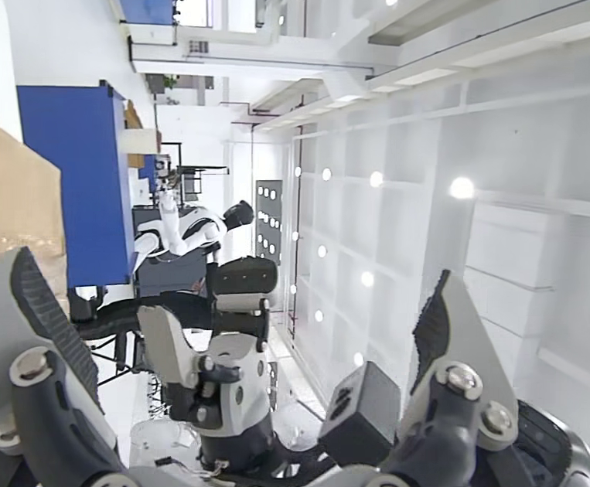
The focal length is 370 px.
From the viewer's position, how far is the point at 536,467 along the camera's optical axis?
53.1 centimetres

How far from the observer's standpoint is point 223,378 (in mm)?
228

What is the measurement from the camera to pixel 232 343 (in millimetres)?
279

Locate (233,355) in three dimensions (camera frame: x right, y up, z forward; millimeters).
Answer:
(-45, -81, 264)

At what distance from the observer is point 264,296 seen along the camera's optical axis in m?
0.300

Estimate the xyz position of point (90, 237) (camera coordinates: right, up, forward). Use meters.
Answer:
(-0.659, 0.021, 1.132)

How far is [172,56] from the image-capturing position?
6.258m

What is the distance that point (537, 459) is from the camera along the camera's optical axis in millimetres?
538

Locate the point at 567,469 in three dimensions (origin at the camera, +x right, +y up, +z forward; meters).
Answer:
(0.375, -0.309, 0.510)

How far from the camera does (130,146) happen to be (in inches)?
43.55

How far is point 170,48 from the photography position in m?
6.248

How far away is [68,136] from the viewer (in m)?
1.028

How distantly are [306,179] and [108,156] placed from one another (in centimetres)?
814.3

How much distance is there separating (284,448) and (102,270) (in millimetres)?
1105

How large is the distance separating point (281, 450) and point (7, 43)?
81.1 centimetres

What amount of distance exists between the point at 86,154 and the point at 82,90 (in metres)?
0.183
